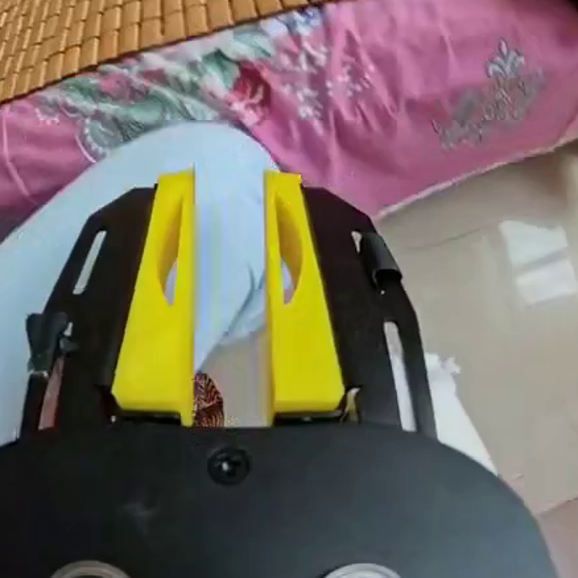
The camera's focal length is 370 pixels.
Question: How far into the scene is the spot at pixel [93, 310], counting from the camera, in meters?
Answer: about 0.072 m

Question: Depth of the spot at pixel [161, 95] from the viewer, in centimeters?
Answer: about 27.3 cm

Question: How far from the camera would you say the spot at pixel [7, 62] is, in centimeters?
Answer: about 29.2 cm

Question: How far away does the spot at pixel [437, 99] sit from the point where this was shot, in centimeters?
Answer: about 29.8 cm

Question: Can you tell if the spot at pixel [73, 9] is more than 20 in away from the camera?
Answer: no

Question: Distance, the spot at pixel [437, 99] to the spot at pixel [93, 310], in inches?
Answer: about 13.2 in

